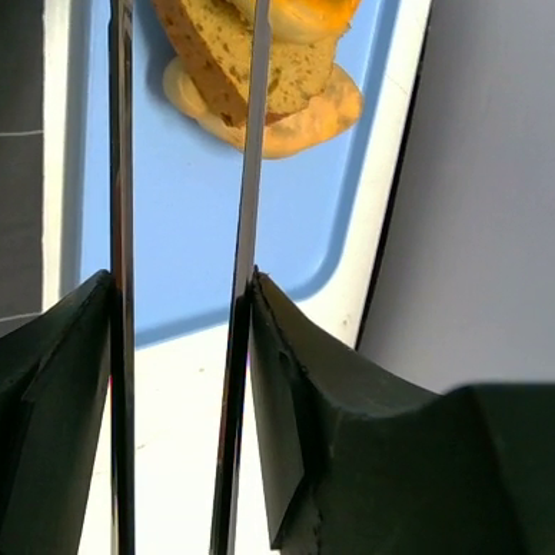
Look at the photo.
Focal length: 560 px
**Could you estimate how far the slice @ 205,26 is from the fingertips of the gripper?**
It's 139 millimetres.

